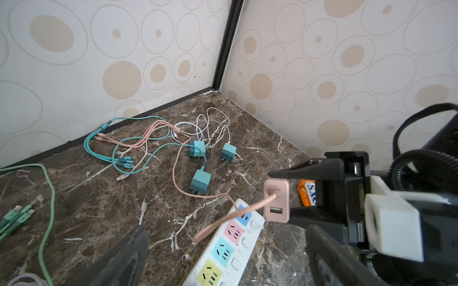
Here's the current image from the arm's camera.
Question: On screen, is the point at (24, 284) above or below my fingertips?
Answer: below

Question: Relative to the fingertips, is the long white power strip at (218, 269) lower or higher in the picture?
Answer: lower

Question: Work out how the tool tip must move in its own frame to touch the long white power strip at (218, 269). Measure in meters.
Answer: 0.013 to the left; 0.230 down; 0.100 forward

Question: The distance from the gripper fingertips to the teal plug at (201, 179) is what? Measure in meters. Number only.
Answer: 0.311

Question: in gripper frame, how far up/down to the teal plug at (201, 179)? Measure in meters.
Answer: 0.165 down

